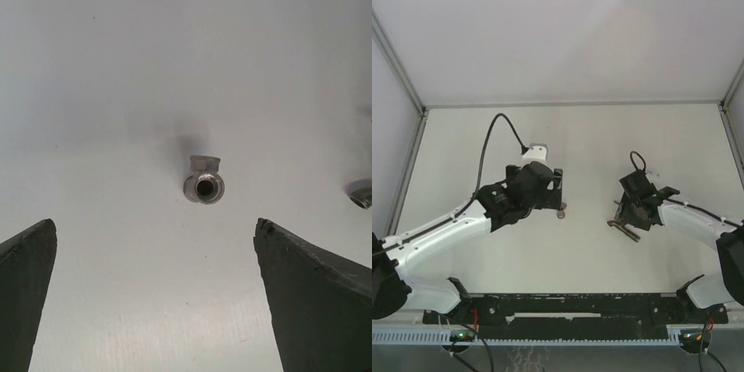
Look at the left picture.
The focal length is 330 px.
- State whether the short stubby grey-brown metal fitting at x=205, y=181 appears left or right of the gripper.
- Right
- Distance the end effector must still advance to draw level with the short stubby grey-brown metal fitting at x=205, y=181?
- 9.2 centimeters
